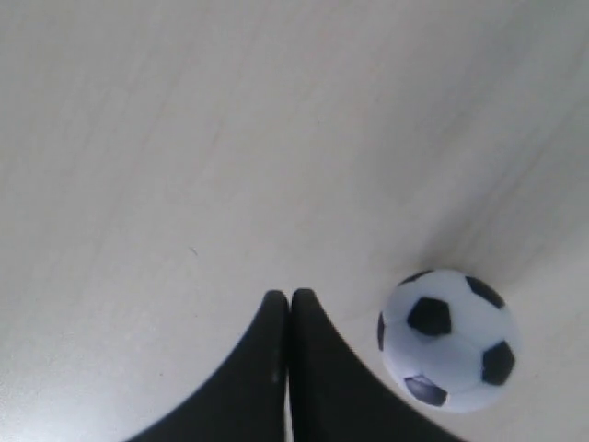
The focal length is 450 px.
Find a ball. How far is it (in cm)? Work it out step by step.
Location: (448, 338)
Edge pixels: (416, 399), (479, 280)
Span in pixels = √((479 − 416)² + (399 − 280)²) = 135 px
Physical span ≈ 3.3 cm
Distance = focal length × physical span / span in pixels = 450 × 3.3 / 135 = 11.0 cm
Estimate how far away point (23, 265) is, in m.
0.15
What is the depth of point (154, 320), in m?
0.16
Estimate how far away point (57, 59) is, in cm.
12.3
